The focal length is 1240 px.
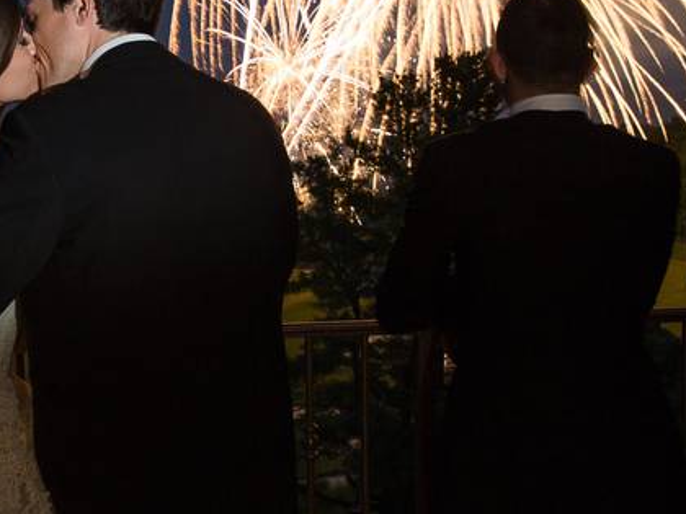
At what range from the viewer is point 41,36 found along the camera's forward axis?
2.06 metres

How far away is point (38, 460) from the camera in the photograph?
2.04 metres

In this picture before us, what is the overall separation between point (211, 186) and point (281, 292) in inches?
10.0

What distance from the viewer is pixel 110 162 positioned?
1808mm

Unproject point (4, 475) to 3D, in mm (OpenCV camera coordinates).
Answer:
(-611, 398, 2212)

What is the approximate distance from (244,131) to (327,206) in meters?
30.2

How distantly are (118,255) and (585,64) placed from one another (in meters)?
0.97

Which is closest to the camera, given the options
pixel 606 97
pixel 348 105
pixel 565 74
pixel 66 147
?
pixel 66 147

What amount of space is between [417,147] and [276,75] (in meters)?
17.8

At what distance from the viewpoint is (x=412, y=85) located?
31.7 metres

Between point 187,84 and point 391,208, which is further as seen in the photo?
point 391,208

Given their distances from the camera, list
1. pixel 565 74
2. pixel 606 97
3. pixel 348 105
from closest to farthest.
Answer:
1. pixel 565 74
2. pixel 606 97
3. pixel 348 105

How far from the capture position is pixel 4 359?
233cm

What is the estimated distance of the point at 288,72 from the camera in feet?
45.7

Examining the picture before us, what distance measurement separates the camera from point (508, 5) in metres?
2.31

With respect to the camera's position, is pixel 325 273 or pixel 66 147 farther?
pixel 325 273

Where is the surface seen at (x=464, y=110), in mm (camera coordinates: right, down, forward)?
(2963, -3618, 30821)

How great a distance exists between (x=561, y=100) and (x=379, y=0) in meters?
12.4

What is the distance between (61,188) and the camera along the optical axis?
1.76 metres

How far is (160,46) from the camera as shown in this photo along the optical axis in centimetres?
201

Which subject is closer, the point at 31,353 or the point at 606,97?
the point at 31,353

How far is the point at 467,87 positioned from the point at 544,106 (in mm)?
28755

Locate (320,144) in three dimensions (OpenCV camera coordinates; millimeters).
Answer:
(-591, -3066, 33766)
